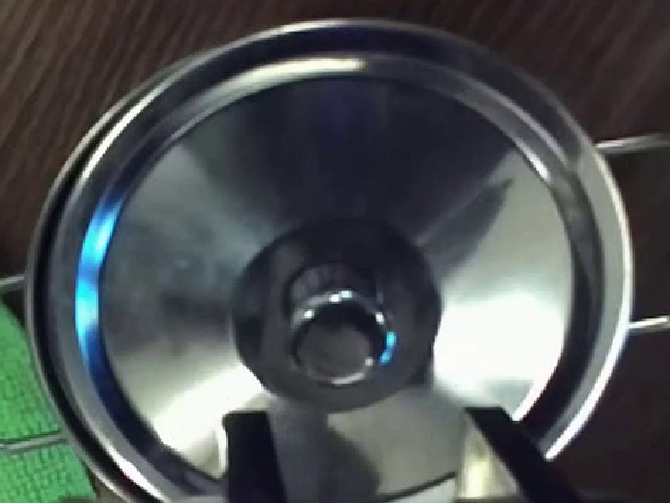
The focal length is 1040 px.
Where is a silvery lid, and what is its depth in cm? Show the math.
Pixel: (185, 280)
Edge pixels: (68, 161), (592, 412)
Size in pixels = √((592 - 68)² + (412 - 161)²) = 581 px
Real size ≈ 10.1 cm
Distance = focal length × real size / size in pixels = 1040 × 10.1 / 581 = 18.1 cm
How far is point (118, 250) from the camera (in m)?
0.178
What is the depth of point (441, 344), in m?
0.179
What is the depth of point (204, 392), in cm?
18.7
